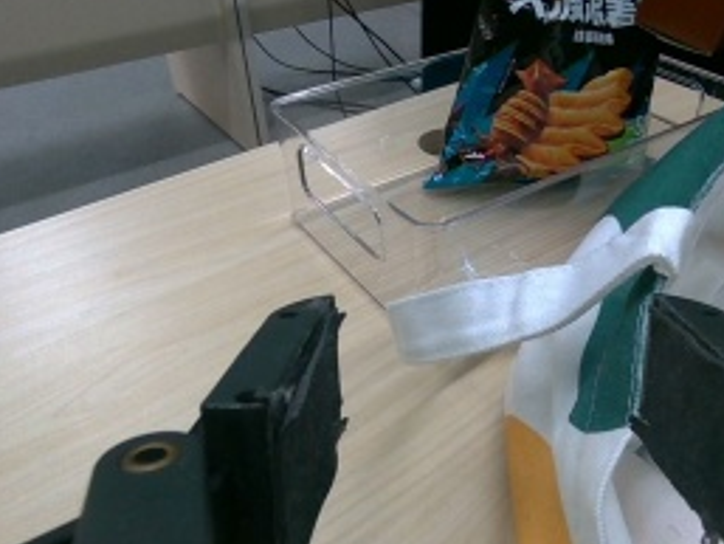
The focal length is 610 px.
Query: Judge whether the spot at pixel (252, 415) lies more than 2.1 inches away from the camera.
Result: Yes
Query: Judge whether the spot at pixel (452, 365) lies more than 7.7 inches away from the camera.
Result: Yes
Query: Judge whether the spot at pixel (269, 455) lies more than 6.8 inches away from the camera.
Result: No
